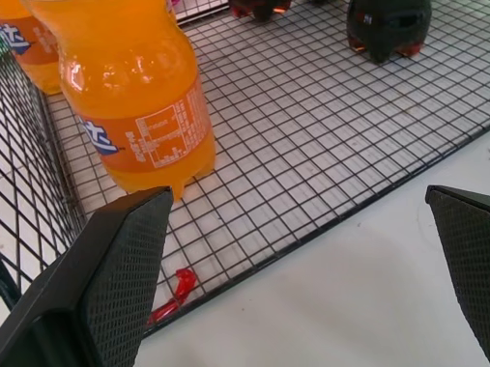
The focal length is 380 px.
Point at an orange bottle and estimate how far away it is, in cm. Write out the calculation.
Position in the image: (126, 74)
Endpoints: (61, 84), (179, 27)
Span in pixels = sqrt((179 - 61)^2 + (84 - 27)^2) = 131 px
Physical span ≈ 5.9 cm
Distance from the camera = focal length * physical span / span in pixels = 380 * 5.9 / 131 = 17.1 cm
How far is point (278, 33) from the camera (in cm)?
33.4
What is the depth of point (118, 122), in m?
0.173
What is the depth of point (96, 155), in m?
0.247
